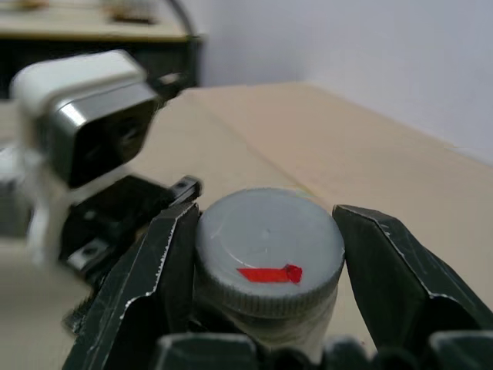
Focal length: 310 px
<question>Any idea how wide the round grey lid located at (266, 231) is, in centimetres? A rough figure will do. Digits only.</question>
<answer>4</answer>
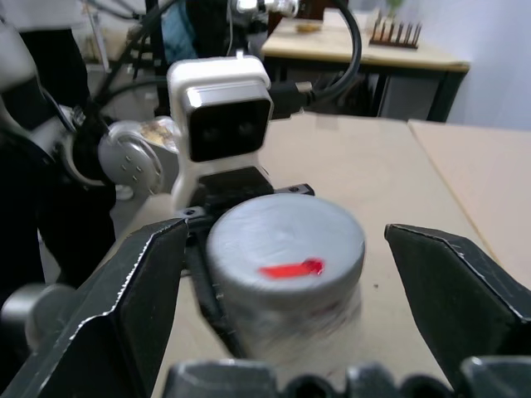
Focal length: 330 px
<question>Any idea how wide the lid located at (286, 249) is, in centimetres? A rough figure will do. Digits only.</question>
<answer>5</answer>
